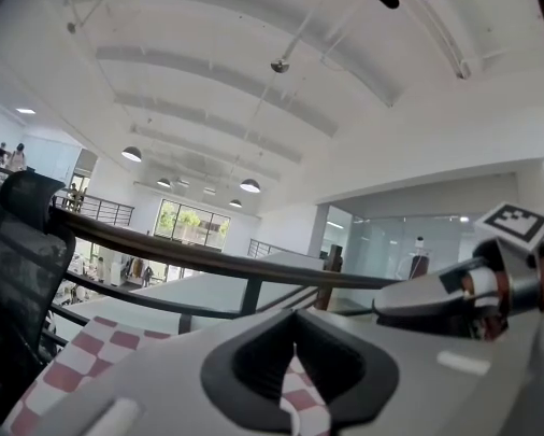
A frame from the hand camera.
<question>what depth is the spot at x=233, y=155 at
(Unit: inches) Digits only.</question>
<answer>186.1</answer>
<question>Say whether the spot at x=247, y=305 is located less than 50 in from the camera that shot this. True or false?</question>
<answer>True</answer>
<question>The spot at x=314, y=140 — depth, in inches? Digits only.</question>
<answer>139.0</answer>
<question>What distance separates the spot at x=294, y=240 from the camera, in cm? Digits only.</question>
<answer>404.7</answer>
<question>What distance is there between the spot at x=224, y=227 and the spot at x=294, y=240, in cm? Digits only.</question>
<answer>261.4</answer>
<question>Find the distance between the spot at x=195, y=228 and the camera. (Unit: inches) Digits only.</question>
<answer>207.6</answer>
